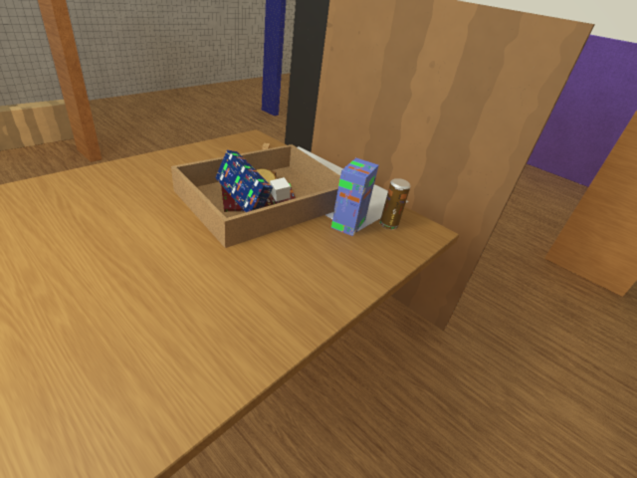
Operator: Tell me the distance from the camera to the block seen at (x=280, y=189).
A. 0.487 meters
B. 1.828 meters
C. 0.944 meters
Robot: C.
Operator: Which has the larger depth value, the box seen at (x=353, y=195) or the surface at (x=299, y=157)?
A. the box seen at (x=353, y=195)
B. the surface at (x=299, y=157)
Robot: B.
Operator: What's the distance from my viewpoint to the surface at (x=356, y=176)?
A. 0.490 meters
B. 1.600 meters
C. 0.885 meters
Robot: C.
Operator: In terms of distance from the camera, by what margin does the surface at (x=351, y=472) exceed the can seen at (x=394, y=203)?
A. 0.081 meters
B. 0.391 meters
C. 0.178 meters
Robot: C.
